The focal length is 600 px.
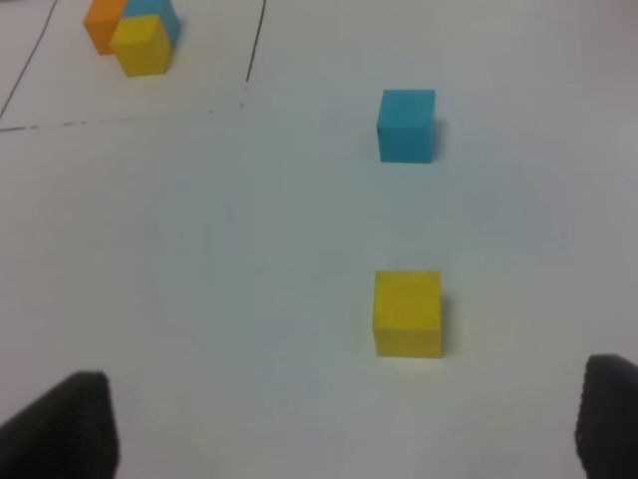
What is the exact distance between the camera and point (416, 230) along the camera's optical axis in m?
0.432

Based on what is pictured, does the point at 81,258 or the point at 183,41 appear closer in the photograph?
the point at 81,258

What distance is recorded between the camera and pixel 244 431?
0.365 meters

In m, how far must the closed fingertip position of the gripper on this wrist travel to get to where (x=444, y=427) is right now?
0.248

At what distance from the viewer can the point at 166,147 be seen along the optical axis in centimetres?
53.4

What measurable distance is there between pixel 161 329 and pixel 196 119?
0.217 metres

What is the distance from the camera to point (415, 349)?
366 millimetres

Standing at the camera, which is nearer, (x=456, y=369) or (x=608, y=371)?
(x=608, y=371)

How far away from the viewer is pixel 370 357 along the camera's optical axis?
1.246ft

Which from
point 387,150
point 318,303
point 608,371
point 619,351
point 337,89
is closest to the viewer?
point 608,371

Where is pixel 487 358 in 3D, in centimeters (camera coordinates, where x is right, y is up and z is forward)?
(10.4, -7.0, 36.6)

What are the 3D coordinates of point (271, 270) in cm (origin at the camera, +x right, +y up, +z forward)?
(-3.3, -2.0, 43.4)

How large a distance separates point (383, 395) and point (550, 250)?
150 millimetres

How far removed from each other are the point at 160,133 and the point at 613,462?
0.500 meters

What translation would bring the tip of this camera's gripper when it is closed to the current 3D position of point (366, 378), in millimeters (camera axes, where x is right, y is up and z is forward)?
(26, -53, 252)

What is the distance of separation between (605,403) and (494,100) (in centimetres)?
42.6

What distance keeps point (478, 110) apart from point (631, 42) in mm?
146

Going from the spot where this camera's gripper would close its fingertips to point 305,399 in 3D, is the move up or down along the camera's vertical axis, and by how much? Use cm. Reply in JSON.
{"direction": "down", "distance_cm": 6.6}

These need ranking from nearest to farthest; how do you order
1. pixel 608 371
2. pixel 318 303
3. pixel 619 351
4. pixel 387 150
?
pixel 608 371, pixel 619 351, pixel 318 303, pixel 387 150

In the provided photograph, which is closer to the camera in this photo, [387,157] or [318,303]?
[318,303]

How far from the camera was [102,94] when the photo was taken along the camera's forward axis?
23.56 inches

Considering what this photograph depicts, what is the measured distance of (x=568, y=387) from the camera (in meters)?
0.347

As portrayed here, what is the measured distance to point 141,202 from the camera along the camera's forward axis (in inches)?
19.65

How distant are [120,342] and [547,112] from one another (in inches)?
14.45

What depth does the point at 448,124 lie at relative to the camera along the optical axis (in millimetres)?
490

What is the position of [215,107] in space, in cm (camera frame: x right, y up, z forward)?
(-9.3, 12.5, 55.6)

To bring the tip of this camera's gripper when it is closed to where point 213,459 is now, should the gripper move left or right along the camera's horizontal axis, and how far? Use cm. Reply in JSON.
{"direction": "left", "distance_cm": 6.6}
